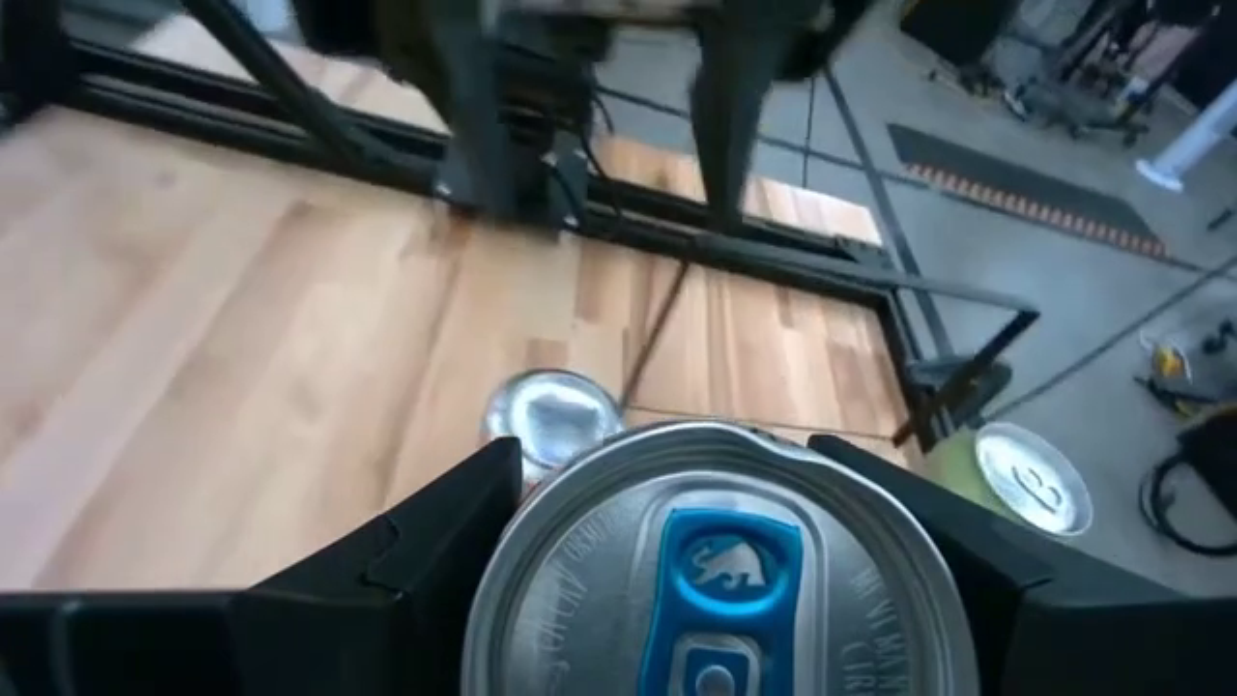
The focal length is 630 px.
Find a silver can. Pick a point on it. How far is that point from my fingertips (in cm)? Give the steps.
Where the fingertips would meet: at (677, 456), depth ≈ 10.9 cm
Silver can: at (710, 569), depth ≈ 6.8 cm
Ahead = object depth - fingertip depth = 6.8 - 10.9 = -4.1 cm
Right of the fingertips ≈ 0.0 cm
Down from the fingertips ≈ 0.6 cm
Straight-line distance = sqrt(ahead^2 + right^2 + down^2) = sqrt((-4.1)^2 + 0.0^2 + 0.6^2) = 4.1 cm
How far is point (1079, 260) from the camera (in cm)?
276.9
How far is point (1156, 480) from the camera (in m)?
1.861
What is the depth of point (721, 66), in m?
0.190
